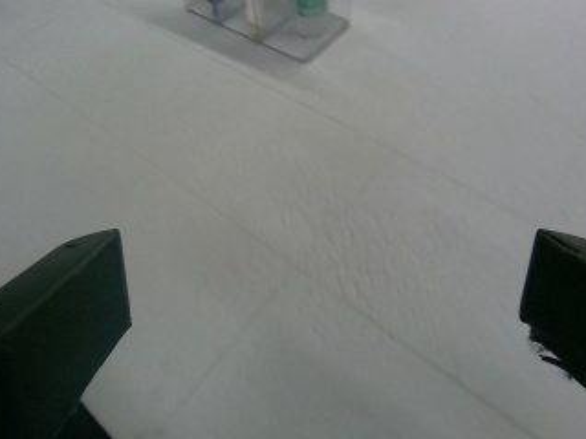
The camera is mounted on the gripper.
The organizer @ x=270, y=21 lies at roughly 304 mm from the camera.
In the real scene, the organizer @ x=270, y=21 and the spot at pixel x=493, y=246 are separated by 229 mm, point to point.
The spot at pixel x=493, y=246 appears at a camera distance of 199 mm.
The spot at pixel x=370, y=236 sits 206 mm from the camera.
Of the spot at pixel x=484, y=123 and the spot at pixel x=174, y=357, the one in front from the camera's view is the spot at pixel x=174, y=357.
